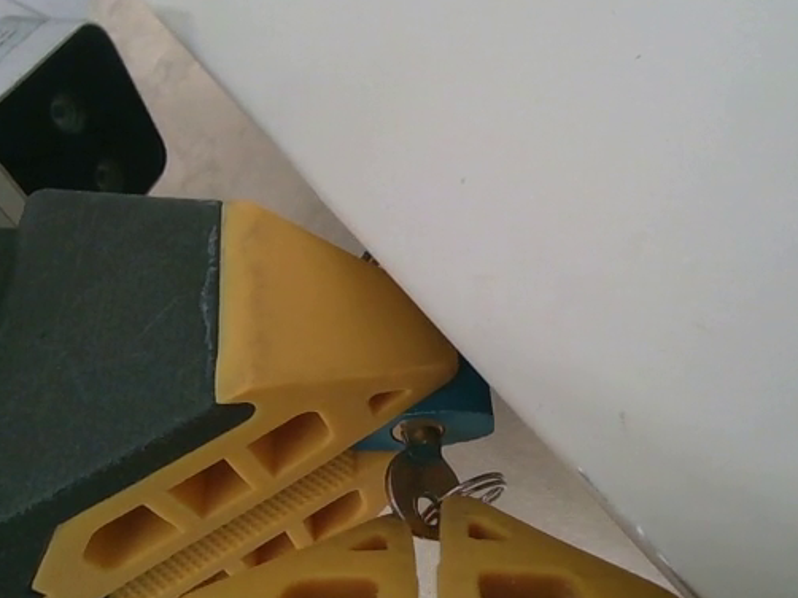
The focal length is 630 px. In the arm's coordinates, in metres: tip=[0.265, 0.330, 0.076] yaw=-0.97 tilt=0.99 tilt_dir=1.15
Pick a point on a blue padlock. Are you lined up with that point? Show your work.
Blue padlock: pixel (460, 407)
Where the gripper would land if lowered vertically: (608, 531)
Error right in the picture ≈ 0.006 m (as if seen from straight overhead; perspective puts the point's pixel left of the landing spot)
Error up in the picture ≈ 0.019 m
Picture right, in the arm's axes = (cos(yaw), sin(yaw)) = (cos(-0.97), sin(-0.97)) = (0.565, -0.825)
Picture up, in the arm's axes = (-sin(yaw), cos(yaw)) = (0.825, 0.565)
Move = error right · picture right + error up · picture up = 0.006 · (0.565, -0.825) + 0.019 · (0.825, 0.565) = (0.019, 0.006) m
Target = tip + move = (0.265, 0.330) + (0.019, 0.006) = (0.284, 0.336) m
Length of the move = √(0.019² + 0.006²) = 0.01992 m
Lined up (within 0.02 m)? 0.01992 < 0.02, so yes
